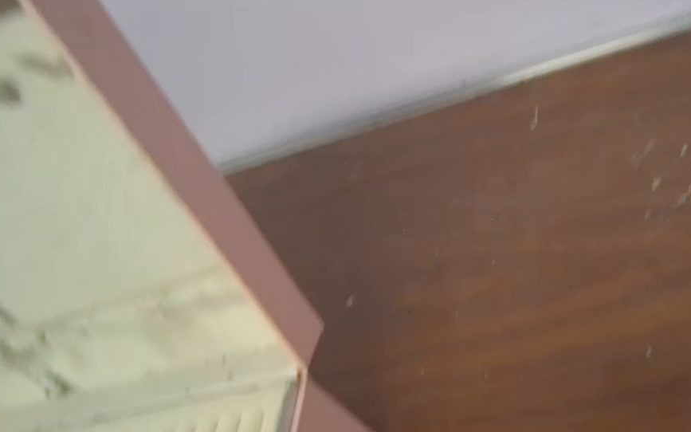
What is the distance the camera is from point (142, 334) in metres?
0.316

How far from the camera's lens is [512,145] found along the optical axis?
42.0 centimetres

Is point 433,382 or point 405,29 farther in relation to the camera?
point 405,29

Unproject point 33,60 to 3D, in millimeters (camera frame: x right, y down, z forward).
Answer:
(-110, -52, 237)

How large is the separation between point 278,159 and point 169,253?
1.006ft

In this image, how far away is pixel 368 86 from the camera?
0.544 metres

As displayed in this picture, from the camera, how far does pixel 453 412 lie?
0.978 feet

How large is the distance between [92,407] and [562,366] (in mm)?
264

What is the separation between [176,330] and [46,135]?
0.343 feet

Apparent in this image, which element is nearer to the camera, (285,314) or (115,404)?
(285,314)

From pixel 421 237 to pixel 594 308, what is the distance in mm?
147

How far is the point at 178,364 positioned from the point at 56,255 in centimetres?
7.7

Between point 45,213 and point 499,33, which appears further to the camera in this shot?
point 499,33

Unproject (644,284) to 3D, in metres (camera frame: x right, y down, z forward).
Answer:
(0.177, 0.037, 0.285)

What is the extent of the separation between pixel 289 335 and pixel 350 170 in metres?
0.261

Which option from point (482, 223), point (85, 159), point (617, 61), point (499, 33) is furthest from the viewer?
point (499, 33)

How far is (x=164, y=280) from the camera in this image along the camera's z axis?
293mm

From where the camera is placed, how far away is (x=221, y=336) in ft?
0.991

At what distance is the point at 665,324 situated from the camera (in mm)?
264

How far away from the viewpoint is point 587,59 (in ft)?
1.469

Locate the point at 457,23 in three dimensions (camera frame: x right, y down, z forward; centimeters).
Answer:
(10.4, -16.0, 48.5)

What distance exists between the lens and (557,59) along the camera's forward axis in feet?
1.537

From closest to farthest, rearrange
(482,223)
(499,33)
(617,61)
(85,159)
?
(85,159), (482,223), (617,61), (499,33)
